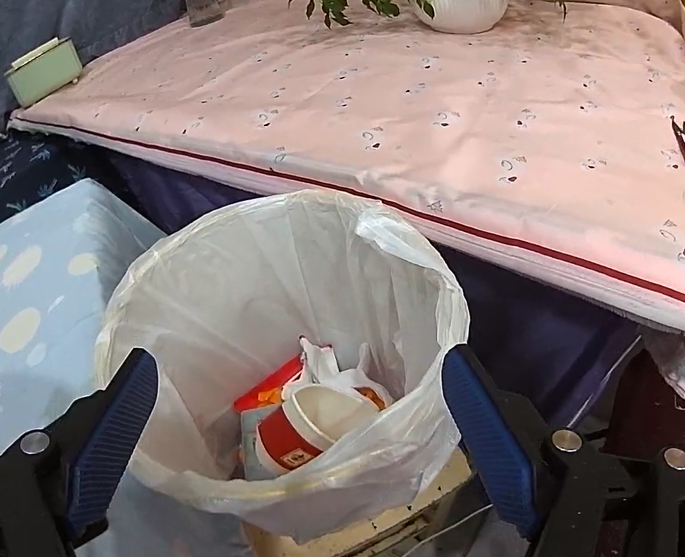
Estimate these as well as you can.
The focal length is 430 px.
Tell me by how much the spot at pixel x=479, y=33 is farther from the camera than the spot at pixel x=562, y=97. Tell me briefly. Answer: 6.6 inches farther.
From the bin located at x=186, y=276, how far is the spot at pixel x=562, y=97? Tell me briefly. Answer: Estimated: 16.1 inches.
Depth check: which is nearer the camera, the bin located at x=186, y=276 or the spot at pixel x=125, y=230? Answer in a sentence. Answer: The bin located at x=186, y=276 is closer.
